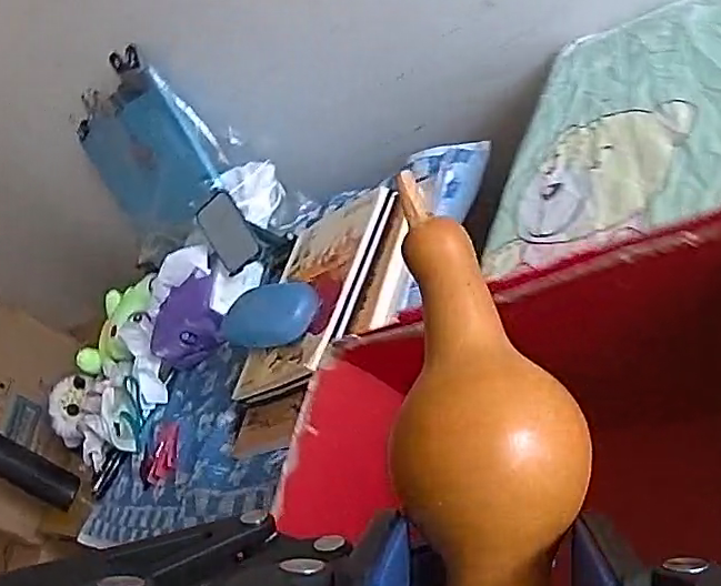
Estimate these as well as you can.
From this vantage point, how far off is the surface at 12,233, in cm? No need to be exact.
160 cm
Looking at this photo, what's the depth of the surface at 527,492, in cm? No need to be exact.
13 cm
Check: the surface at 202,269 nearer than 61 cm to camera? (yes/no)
no
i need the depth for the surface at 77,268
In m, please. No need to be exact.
1.61 m
